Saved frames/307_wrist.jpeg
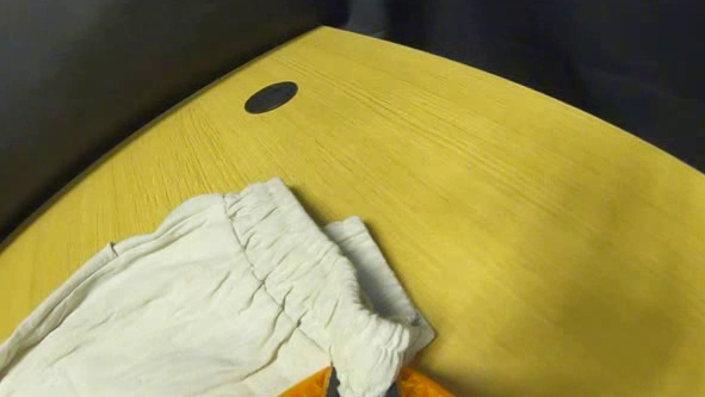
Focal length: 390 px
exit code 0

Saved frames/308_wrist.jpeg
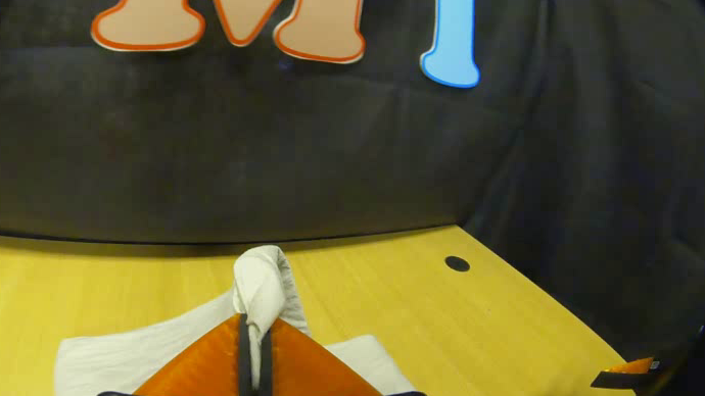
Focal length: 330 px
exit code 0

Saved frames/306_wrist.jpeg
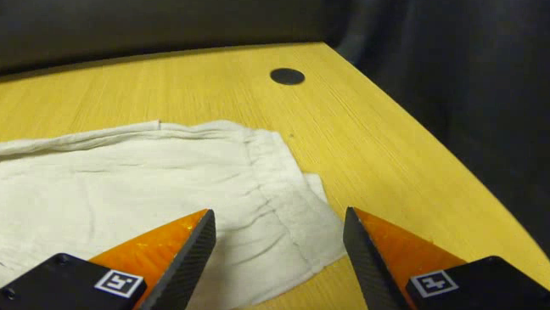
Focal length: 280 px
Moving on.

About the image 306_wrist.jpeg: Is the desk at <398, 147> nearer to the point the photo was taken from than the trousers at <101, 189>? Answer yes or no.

no

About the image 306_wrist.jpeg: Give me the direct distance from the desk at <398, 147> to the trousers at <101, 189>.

30.7 cm

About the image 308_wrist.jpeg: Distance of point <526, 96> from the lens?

70.6 cm

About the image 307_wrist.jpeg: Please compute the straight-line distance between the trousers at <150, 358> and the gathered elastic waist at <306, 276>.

9.6 cm

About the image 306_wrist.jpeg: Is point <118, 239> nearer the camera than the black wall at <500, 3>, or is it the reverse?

point <118, 239>

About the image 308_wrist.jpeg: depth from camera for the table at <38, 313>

23.0 cm

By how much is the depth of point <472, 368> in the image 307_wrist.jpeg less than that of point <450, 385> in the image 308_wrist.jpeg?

20.1 cm

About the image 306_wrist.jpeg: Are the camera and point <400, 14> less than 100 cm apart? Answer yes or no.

yes

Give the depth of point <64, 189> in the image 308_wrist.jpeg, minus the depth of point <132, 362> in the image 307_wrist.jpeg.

13.3 cm

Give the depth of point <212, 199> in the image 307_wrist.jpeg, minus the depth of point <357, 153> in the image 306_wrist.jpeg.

-6.0 cm

